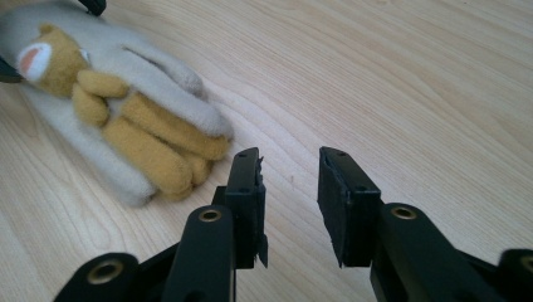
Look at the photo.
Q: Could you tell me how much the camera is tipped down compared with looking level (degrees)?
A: approximately 62 degrees
